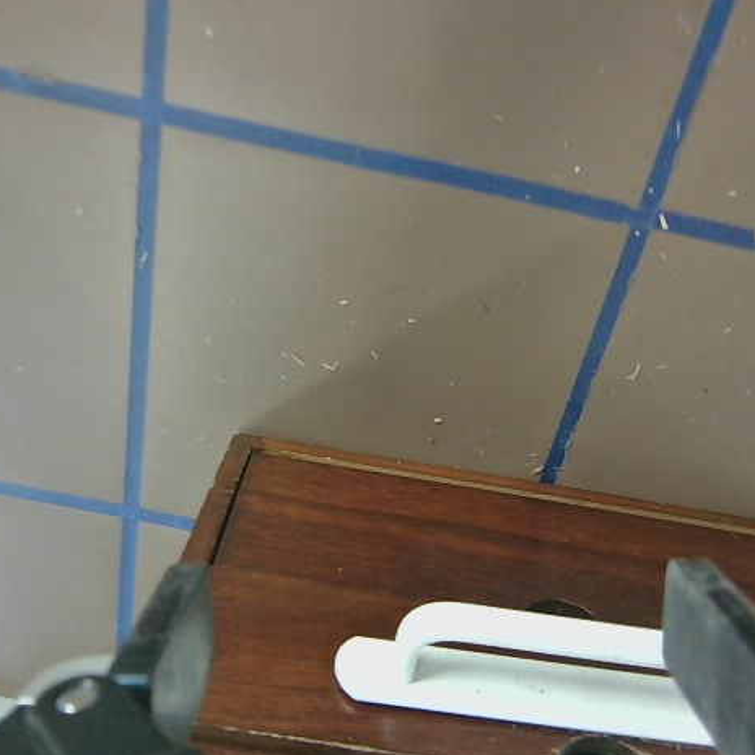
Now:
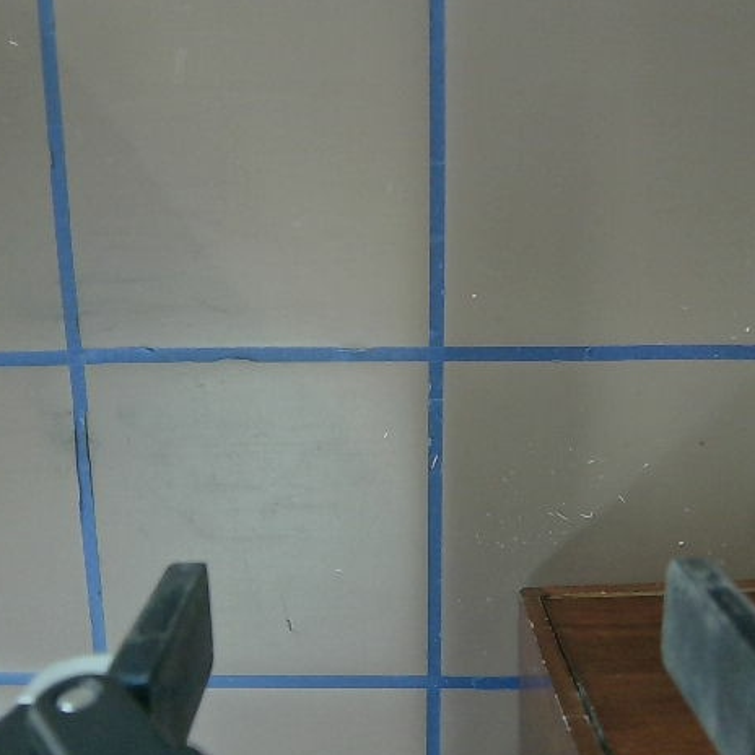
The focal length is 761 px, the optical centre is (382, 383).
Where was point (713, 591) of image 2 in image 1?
on the gripper
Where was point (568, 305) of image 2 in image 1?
[342, 79]
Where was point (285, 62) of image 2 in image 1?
out of view
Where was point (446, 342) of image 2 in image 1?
[167, 96]
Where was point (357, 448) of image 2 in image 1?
[39, 219]
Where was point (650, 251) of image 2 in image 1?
[468, 23]
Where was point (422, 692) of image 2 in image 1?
[116, 520]
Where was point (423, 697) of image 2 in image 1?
[117, 525]
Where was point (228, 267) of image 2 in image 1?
out of view
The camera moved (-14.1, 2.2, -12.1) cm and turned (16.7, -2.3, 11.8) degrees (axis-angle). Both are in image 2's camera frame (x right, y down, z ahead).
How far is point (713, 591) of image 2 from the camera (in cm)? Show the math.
Same point in image 1: it moves with the camera, so can't triangulate
Depth by eye ~ 12.5 cm
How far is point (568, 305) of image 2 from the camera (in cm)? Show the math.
Same point in image 1: (342, 79)
Lens distortion: small
Corrected for the turn = (342, 79) rotated by (-16.7, 2.3, -11.8) degrees = (339, 325)
Shift in x = 339 - 568 = -229 px
Pixels from centre = 339 - 382 = -43 px
Depth = (focal length * move right - pixels from centre * move ahead) / shift = (761 * (-14.1) - (-43) * (-12.1)) / (-229) = (-10730.1 - 520.3) / (-229) = -11250.4 / (-229) = 49.1 cm
